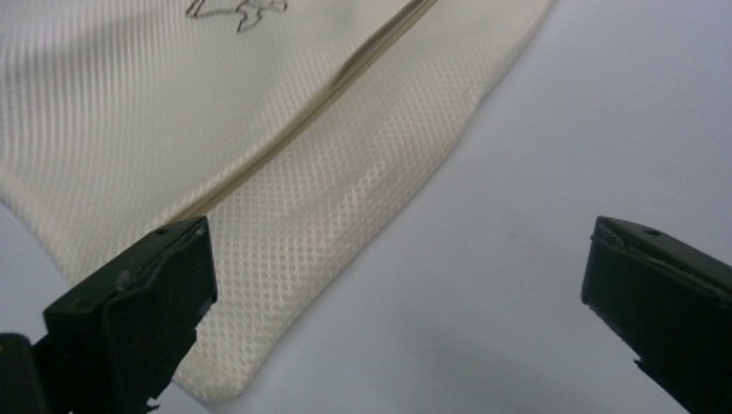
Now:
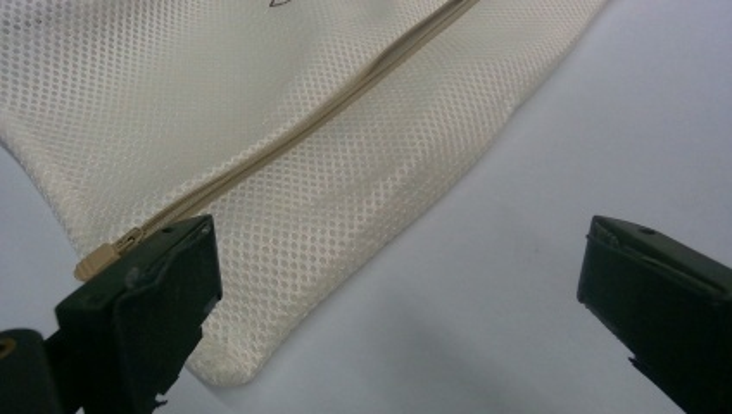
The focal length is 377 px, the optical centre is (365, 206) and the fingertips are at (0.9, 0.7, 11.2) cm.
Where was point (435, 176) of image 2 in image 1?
[407, 174]
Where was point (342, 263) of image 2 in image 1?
[322, 269]
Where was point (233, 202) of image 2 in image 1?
[213, 223]
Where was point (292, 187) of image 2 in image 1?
[268, 201]
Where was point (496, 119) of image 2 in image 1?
[462, 111]
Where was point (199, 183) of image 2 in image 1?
[179, 209]
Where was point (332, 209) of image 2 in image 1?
[307, 218]
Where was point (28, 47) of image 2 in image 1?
[11, 100]
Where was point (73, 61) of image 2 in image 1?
[54, 108]
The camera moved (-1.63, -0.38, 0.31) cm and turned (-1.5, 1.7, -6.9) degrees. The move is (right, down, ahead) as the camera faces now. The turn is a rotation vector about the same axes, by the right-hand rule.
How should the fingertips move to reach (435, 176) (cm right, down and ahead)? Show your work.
In image 1: (407, 174)
Lens distortion: small
With the camera's turn undone = (407, 174) rotated by (1.5, -1.7, 6.9) degrees = (400, 169)
Shift in x = 400 - 435 = -35 px
Pixels from centre = 400 - 365 = 35 px
Depth = (focal length * move right - pixels from centre * move ahead) / shift = (377 * (-1.63) - 35 * 0.31) / (-35) = (-614.51 - 10.85) / (-35) = -625.36 / (-35) = 17.9 cm
Right of the camera = (x - centre x) * depth / focal length = (435 - 365) * 17.9 / 377 = 3.3 cm
Down from the camera = (y - centre y) * depth / focal length = (176 - 206) * 17.9 / 377 = -1.4 cm
From the fingertips = (right, down, depth) - fingertips = (3.3, -1.4, 17.9) - (0.9, 0.7, 11.2) = (2.4, -2.1, 6.7) cm
Between the fingers? no
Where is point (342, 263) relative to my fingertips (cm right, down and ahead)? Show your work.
In image 1: (322, 269)
Lens distortion: small
With the camera's turn undone = (322, 269) rotated by (1.5, -1.7, 6.9) degrees = (304, 253)
Shift in x = 304 - 342 = -38 px
Pixels from centre = 304 - 365 = -61 px
Depth = (focal length * move right - pixels from centre * move ahead) / shift = (377 * (-1.63) - (-61) * 0.31) / (-38) = (-614.51 - (-18.91)) / (-38) = -595.6 / (-38) = 15.7 cm
Right of the camera = (x - centre x) * depth / focal length = (342 - 365) * 15.7 / 377 = -1.0 cm
Down from the camera = (y - centre y) * depth / focal length = (263 - 206) * 15.7 / 377 = 2.4 cm
From the fingertips = (right, down, depth) - fingertips = (-1.0, 2.4, 15.7) - (0.9, 0.7, 11.2) = (-1.9, 1.7, 4.5) cm
Between the fingers? no
